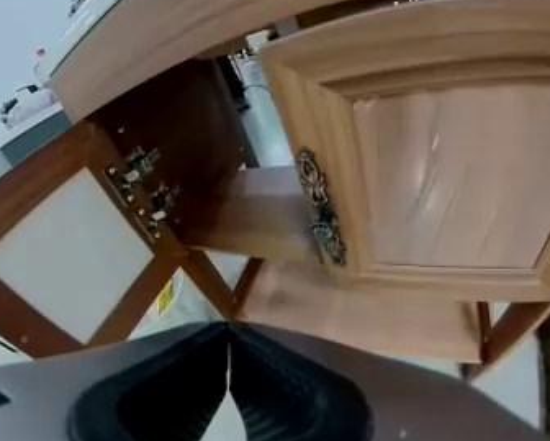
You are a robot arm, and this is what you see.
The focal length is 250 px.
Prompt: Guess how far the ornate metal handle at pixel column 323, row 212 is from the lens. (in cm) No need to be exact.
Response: The camera is 22 centimetres from the ornate metal handle at pixel column 323, row 212.

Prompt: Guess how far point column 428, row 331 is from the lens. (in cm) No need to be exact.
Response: The camera is 45 centimetres from point column 428, row 331.

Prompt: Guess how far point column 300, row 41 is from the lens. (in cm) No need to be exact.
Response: The camera is 13 centimetres from point column 300, row 41.

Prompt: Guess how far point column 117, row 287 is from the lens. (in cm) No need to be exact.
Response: The camera is 31 centimetres from point column 117, row 287.

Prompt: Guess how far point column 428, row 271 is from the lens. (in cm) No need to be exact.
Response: The camera is 24 centimetres from point column 428, row 271.

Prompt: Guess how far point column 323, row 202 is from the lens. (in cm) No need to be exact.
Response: The camera is 22 centimetres from point column 323, row 202.

